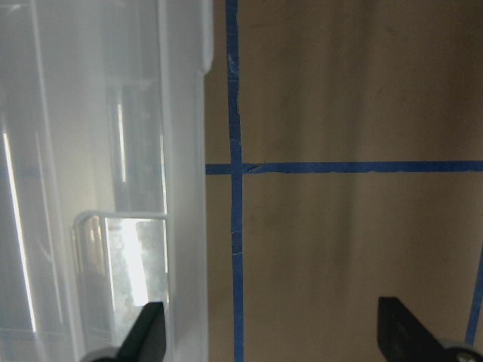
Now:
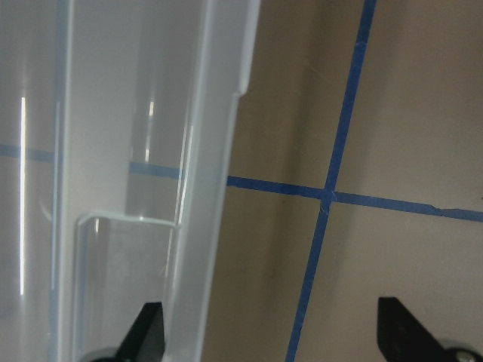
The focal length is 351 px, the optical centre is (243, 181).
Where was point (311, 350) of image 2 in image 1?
out of view
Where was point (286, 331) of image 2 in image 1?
[462, 313]
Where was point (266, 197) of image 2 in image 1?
[434, 177]
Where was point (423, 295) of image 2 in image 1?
out of view
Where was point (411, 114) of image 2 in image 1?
out of view
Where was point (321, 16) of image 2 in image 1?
out of view
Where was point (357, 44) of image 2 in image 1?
out of view
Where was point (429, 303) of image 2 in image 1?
out of view
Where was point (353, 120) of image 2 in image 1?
out of view
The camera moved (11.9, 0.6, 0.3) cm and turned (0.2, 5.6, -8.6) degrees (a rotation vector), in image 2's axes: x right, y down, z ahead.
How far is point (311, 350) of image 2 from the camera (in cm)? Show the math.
Match in image 1: out of view, so can't triangulate
Depth ≈ 37.5 cm
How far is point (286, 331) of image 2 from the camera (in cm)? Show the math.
Match in image 1: (462, 313)
Lens distortion: small
With the camera's turn undone = (462, 313) rotated by (-0.2, -5.6, 8.6) degrees = (397, 335)
Shift in x = 397 - 286 = 111 px
Pixels from centre = 397 - 243 = 154 px
Depth = (focal length * move right - pixels from centre * move ahead) / shift = (351 * 11.9 - 154 * 0.3) / 111 = (4176.9 - 46.2) / 111 = 4130.7 / 111 = 37.2 cm
